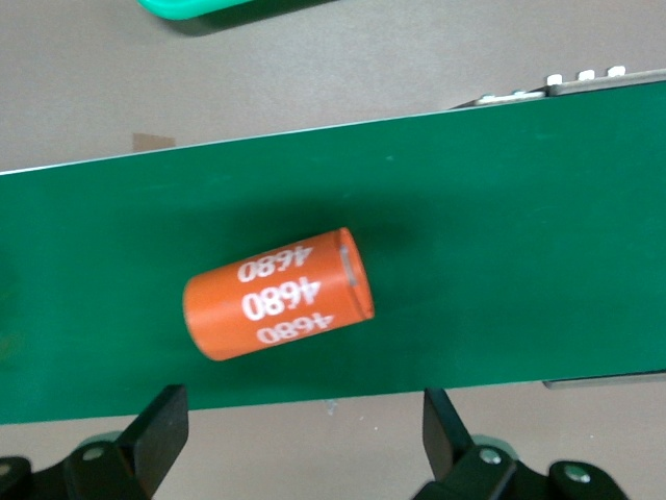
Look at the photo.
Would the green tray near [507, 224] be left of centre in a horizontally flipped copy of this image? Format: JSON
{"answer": "yes"}
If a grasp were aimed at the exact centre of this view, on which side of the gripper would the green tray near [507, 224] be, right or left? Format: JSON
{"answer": "right"}
